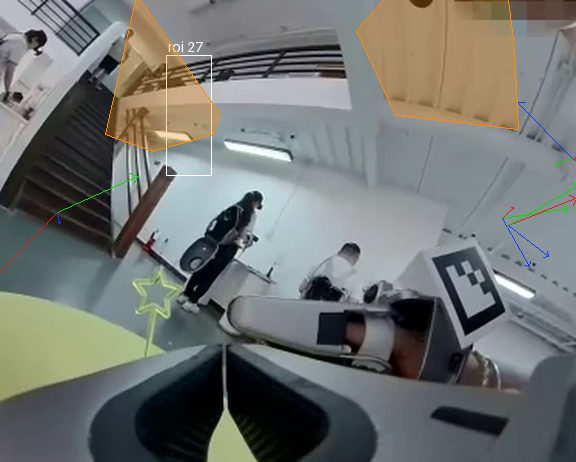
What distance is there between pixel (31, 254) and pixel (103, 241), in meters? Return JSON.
{"answer_m": 1.18}
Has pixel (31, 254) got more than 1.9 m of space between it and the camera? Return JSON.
{"answer": false}
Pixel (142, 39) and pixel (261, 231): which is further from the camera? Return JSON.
{"answer": "pixel (142, 39)"}
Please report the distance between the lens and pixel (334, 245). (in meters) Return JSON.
{"answer_m": 2.81}
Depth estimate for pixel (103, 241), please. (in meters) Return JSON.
{"answer_m": 2.04}
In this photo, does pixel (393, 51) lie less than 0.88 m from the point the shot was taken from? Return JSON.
{"answer": false}
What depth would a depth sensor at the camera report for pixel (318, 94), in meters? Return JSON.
{"answer_m": 2.10}
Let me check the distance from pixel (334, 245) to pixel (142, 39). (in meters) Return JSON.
{"answer_m": 7.38}
